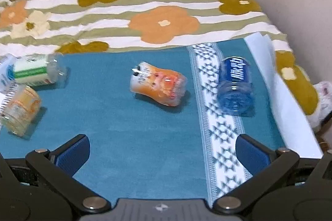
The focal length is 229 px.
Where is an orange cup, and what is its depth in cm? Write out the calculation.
Location: (158, 84)
Edge pixels: (131, 76), (185, 92)
Span in the image = √((185 - 131)² + (92 - 76)²) = 56 px
Real span ≈ 9.5 cm
Distance from the camera = focal length × real span / span in the image = 229 × 9.5 / 56 = 38.8 cm
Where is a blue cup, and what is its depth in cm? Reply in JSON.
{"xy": [235, 85], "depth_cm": 35.2}
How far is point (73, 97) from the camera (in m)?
0.427
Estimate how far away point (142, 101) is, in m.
0.413
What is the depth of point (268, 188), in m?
0.061
